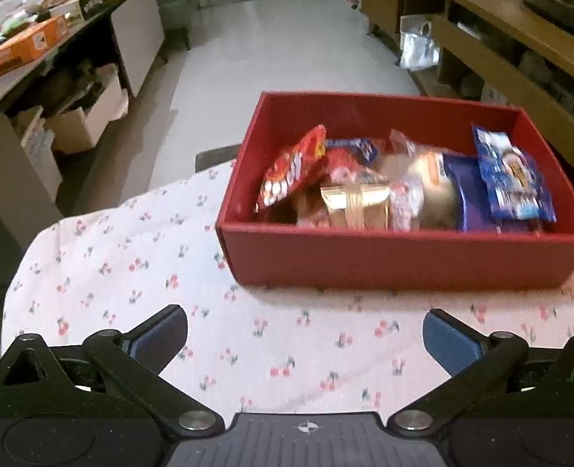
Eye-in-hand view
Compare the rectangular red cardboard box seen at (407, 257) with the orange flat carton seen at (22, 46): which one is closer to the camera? the rectangular red cardboard box
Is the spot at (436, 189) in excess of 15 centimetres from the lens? yes
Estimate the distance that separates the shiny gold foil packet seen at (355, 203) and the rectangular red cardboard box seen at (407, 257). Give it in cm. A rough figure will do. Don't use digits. five centimetres
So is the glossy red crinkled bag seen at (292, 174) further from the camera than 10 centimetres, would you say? yes
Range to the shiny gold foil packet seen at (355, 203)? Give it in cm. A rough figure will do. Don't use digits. twenty-six centimetres
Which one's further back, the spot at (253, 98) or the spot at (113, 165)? the spot at (253, 98)
